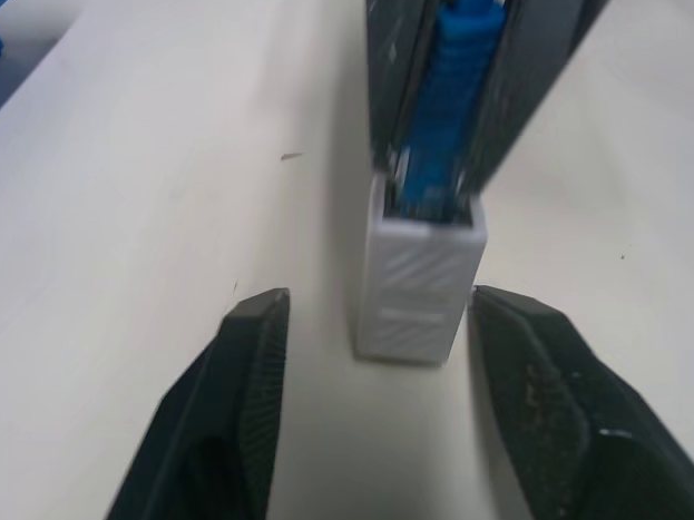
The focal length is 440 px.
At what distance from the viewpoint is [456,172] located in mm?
70

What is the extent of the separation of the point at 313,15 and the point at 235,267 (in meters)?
0.130

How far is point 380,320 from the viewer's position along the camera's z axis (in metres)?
0.090

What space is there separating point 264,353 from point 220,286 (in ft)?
0.136

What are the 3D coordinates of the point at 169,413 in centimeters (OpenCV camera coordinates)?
(-2.6, 2.3, 6.5)

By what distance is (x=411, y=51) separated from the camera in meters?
0.061

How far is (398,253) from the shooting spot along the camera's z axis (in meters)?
0.078

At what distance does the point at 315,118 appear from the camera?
0.152 m

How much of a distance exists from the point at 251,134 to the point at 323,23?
0.071 metres

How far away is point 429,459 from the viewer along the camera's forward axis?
3.45 inches

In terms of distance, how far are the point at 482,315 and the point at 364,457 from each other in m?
0.040

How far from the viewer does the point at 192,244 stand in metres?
0.122

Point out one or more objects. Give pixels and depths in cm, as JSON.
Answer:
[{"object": "white coupler", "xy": [419, 285], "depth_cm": 8.2}]

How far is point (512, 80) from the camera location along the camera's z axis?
0.060 m

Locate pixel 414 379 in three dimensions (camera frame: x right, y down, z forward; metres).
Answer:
(0.015, 0.026, 0.097)

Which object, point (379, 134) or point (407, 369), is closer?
point (379, 134)

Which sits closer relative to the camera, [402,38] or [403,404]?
[402,38]
